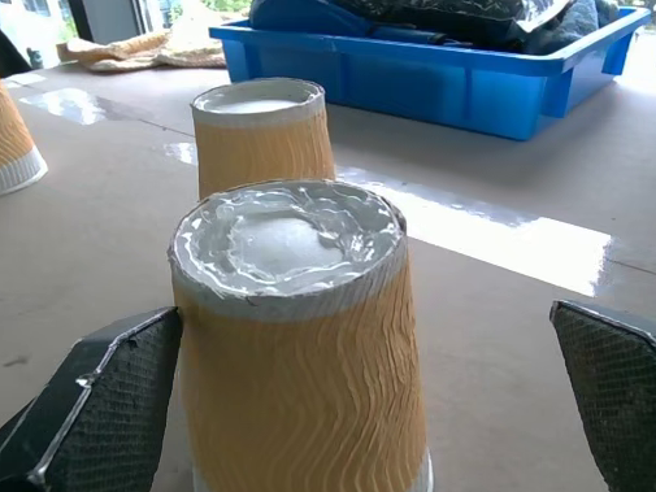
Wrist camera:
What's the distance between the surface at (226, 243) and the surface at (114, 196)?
~0.256m
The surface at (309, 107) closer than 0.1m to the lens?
no
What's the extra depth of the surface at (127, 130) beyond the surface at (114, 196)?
~0.119m
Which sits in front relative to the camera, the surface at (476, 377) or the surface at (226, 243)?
the surface at (226, 243)
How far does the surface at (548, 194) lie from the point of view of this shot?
~0.295m
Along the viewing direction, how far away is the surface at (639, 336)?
~0.075m
